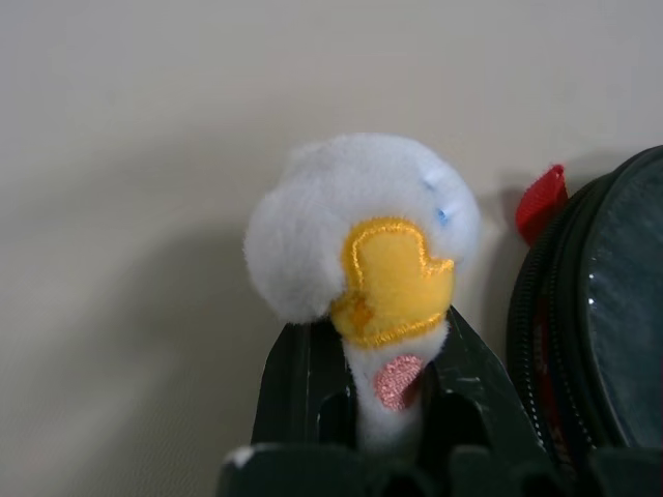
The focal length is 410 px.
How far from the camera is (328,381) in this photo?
0.060 meters

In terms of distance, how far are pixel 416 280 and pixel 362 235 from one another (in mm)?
11

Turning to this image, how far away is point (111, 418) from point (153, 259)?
0.040 metres

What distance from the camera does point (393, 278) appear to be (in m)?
0.063

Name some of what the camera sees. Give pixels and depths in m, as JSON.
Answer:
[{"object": "white plush duck charm", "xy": [362, 242], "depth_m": 0.063}]

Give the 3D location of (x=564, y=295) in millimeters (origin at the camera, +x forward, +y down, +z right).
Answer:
(106, 11, 61)

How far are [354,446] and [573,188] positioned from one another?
0.132 m

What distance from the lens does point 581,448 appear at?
91 mm

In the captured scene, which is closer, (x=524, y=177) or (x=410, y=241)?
(x=410, y=241)

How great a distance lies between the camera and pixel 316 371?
0.061 meters

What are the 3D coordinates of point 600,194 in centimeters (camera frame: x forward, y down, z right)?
(12.4, -1.8, 8.2)

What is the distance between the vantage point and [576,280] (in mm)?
107

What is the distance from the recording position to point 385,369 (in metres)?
0.063

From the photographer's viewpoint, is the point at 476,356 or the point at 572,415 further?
the point at 572,415

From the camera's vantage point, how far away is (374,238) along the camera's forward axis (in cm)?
6.4

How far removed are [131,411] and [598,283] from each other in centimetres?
12.1

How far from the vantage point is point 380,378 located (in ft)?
0.207

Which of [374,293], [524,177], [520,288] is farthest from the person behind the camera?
[524,177]
